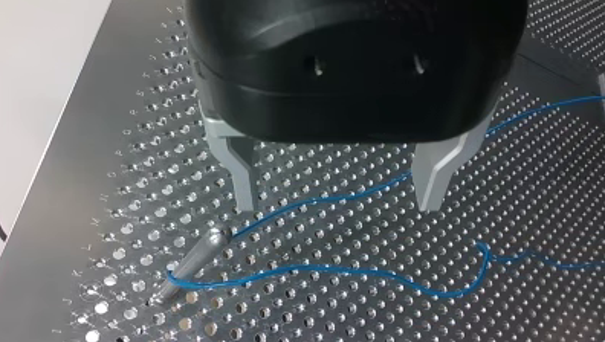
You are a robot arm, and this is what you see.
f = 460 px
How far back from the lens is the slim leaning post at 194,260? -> About 0.253 meters.
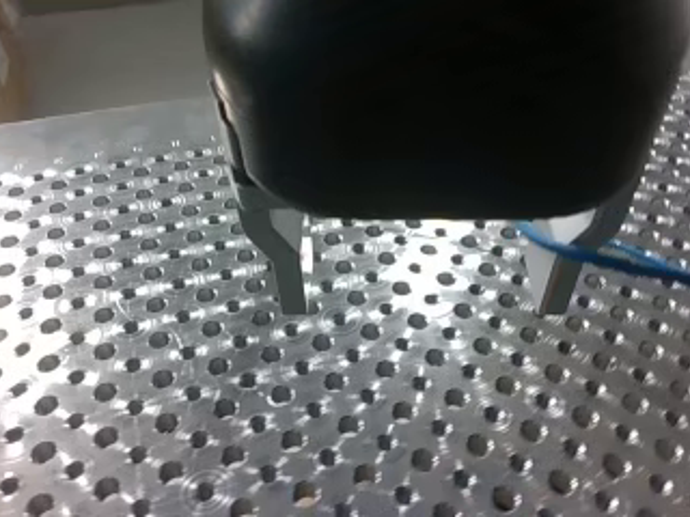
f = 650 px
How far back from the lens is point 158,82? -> About 1.898 meters.
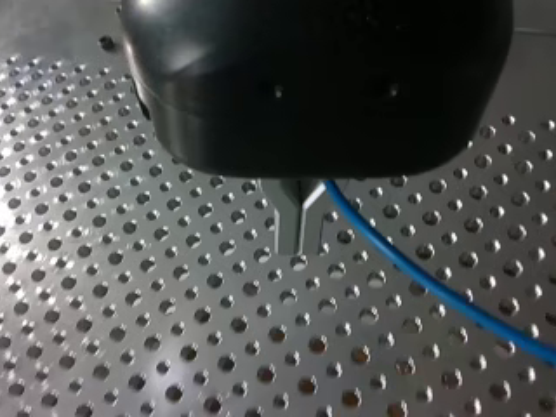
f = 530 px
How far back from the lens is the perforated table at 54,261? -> About 0.294 meters.
